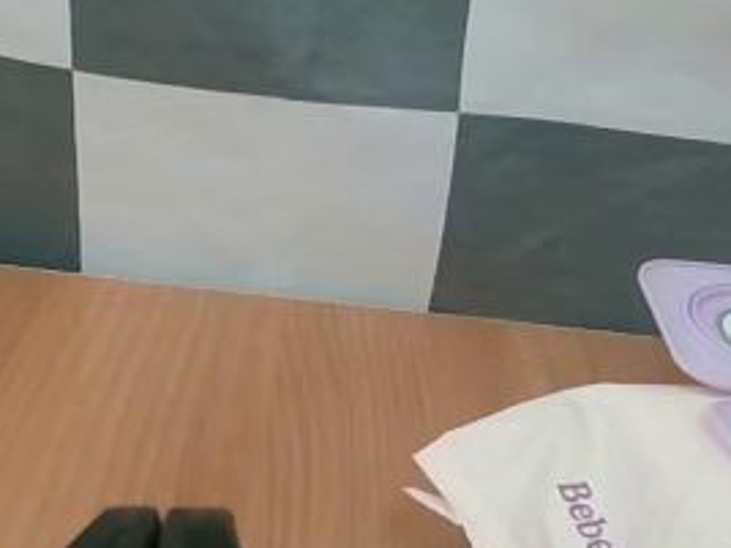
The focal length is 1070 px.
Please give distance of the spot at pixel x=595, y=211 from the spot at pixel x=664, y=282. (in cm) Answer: 10.3 centimeters
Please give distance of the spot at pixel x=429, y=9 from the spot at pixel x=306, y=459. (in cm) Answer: 17.5 centimeters
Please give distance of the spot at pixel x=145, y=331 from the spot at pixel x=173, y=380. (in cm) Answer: 3.7 centimeters
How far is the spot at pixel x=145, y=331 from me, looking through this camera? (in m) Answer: 0.416 meters
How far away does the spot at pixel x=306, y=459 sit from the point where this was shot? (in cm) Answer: 35.8 centimeters
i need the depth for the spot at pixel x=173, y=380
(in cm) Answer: 38.8 centimeters
